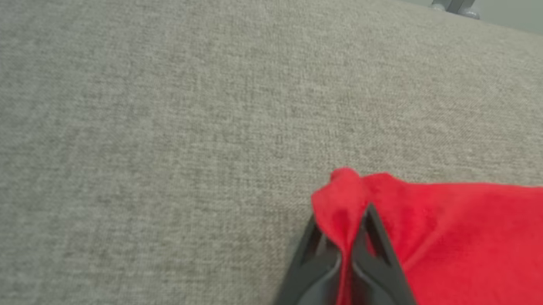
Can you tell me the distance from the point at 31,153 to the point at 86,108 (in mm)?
21

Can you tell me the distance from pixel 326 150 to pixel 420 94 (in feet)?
0.201

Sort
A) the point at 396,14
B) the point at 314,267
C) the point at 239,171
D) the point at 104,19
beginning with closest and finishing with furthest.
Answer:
the point at 314,267
the point at 239,171
the point at 104,19
the point at 396,14

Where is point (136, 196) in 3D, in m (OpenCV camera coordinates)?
(-0.035, 0.012, 0.105)

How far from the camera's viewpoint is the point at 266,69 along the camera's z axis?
15.2cm

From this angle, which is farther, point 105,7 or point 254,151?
point 105,7

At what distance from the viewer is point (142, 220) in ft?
0.330

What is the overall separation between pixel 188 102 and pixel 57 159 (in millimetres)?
41

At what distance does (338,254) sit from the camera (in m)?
0.084

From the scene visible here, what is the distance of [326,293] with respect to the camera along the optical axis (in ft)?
0.247

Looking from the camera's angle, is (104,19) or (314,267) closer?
(314,267)

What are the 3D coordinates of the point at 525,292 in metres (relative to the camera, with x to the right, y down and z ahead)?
(0.073, 0.040, 0.095)

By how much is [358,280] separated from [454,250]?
0.138 feet

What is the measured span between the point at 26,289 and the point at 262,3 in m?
0.151

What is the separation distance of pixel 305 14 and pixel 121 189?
0.414 feet

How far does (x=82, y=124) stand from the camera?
12.0 centimetres

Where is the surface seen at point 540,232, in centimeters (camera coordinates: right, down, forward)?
(8.8, 2.6, 11.0)

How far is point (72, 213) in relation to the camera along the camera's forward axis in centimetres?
10.0

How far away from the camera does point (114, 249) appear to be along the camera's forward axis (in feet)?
0.309

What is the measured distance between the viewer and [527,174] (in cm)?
13.3

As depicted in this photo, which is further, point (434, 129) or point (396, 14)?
point (396, 14)

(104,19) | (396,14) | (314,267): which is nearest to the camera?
(314,267)

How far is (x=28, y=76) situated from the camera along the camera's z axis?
130 mm
